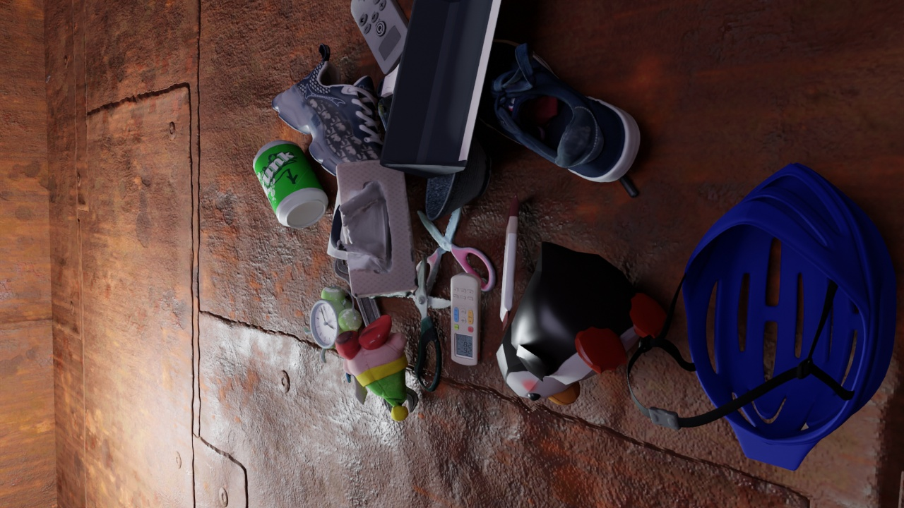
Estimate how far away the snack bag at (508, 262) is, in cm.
75.3
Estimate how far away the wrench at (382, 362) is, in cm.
98.0
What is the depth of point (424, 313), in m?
0.92
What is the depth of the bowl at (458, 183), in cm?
81.0
